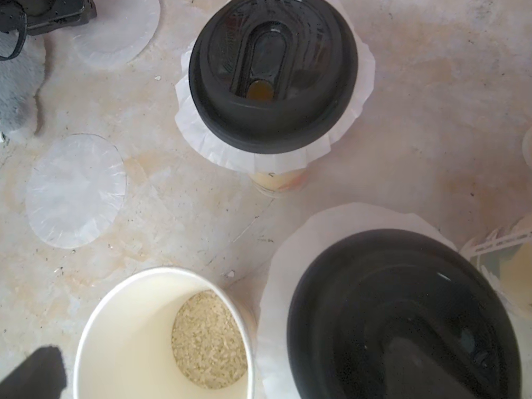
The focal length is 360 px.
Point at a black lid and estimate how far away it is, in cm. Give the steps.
Position in the image: (274, 54)
Edge pixels: (200, 33), (345, 106)
Apparent size = √((345 − 200)² + (106 − 33)²) = 162 px
Real size ≈ 8.3 cm
Distance = focal length × real size ÷ apparent size = 360 × 8.3 ÷ 162 = 18.4 cm
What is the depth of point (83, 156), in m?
0.397
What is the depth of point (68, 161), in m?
0.398
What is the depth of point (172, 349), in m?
0.282
